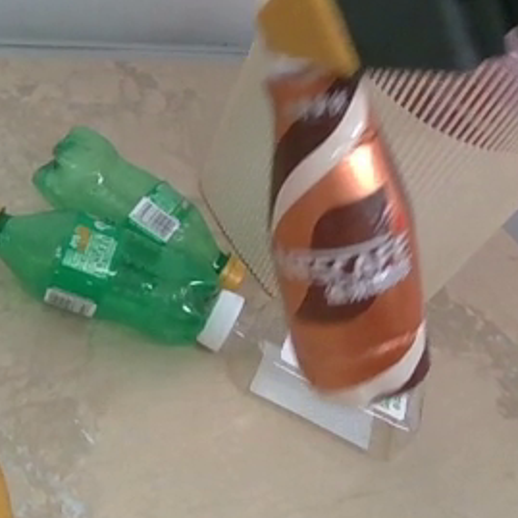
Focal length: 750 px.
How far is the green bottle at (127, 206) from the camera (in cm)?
51.8
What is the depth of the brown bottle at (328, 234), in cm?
28.2
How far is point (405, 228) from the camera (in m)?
0.28
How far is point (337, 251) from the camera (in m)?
0.27
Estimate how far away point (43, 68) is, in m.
0.67
